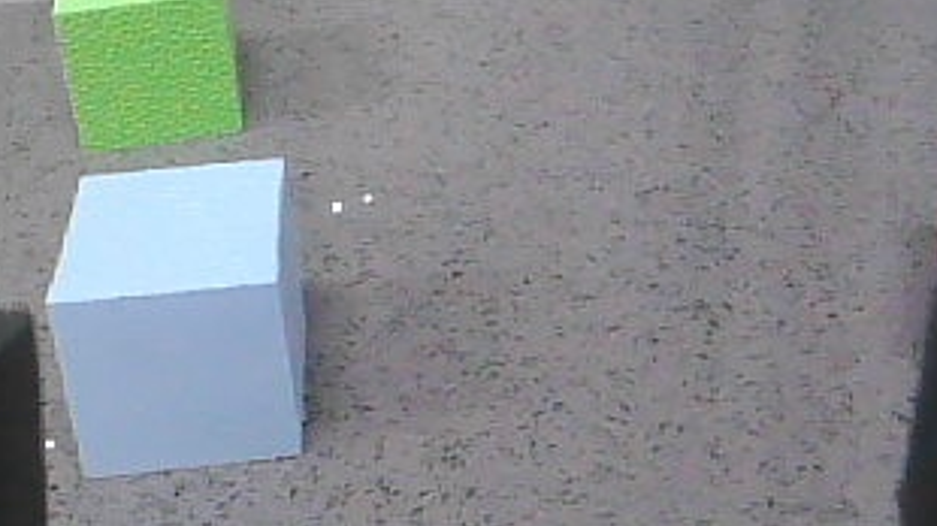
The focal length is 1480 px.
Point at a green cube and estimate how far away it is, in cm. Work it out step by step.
Pixel: (146, 31)
Edge pixels: (65, 51), (229, 28)
Span in the image = √((229 − 65)² + (51 − 28)²) = 166 px
True span ≈ 5.9 cm
Distance from the camera = focal length × true span / span in the image = 1480 × 5.9 / 166 = 52.6 cm
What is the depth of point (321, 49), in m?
0.62
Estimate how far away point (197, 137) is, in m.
0.57
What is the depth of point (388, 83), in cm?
59.6
